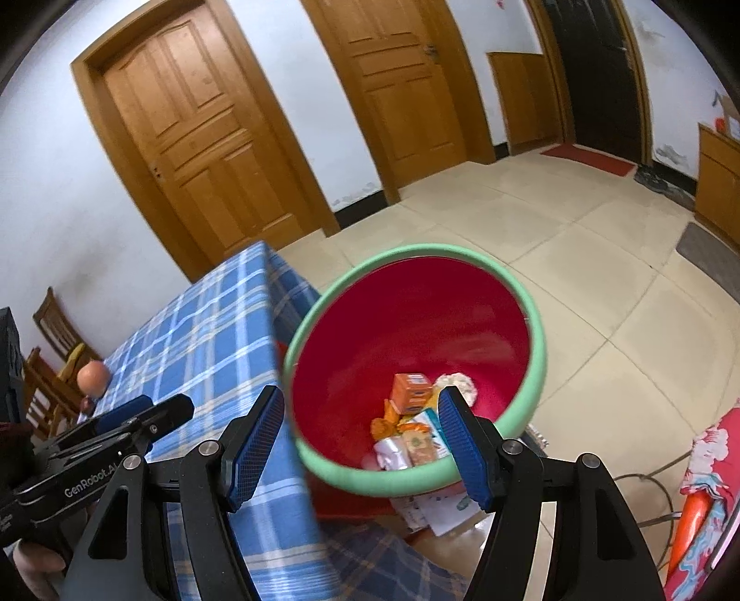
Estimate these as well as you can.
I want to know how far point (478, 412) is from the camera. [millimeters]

approx. 382 millimeters

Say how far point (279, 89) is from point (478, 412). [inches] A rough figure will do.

approx. 64 inches

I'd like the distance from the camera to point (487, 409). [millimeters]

approx. 375 millimeters

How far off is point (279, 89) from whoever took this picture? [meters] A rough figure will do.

approx. 1.09 meters

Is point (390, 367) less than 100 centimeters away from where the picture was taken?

yes

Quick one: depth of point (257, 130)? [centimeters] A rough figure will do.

approx. 135 centimeters

